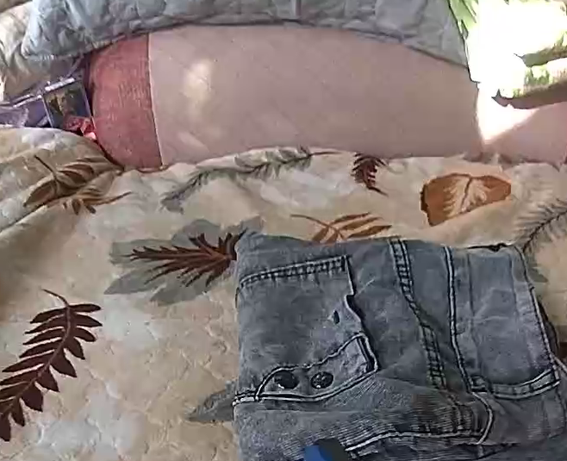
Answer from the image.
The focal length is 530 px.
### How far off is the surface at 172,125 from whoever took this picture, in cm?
Approximately 69.7cm.

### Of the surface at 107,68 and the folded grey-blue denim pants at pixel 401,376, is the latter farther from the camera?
No

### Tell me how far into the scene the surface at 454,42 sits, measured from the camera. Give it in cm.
Close to 66.1cm.

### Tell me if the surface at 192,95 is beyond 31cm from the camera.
Yes

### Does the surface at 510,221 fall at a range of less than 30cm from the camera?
No

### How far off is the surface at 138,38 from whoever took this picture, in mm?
The surface at 138,38 sits about 688mm away.

